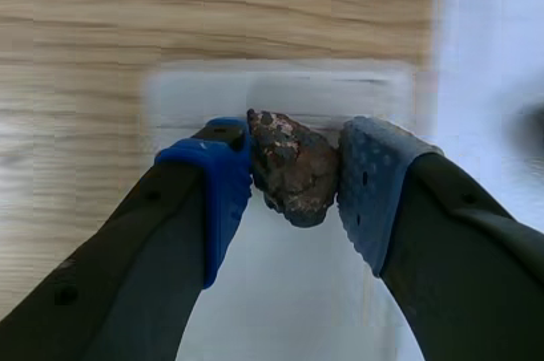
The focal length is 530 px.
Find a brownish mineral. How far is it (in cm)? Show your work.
Pixel: (294, 161)
Edge pixels: (254, 170), (338, 163)
Size in pixels = √((338 − 254)² + (170 − 163)²) = 84 px
Actual size ≈ 2.1 cm
Distance from the camera = focal length × actual size ÷ size in pixels = 530 × 2.1 ÷ 84 = 13.2 cm
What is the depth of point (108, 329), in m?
0.070
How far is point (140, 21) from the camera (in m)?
0.126
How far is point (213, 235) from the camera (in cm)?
11.6
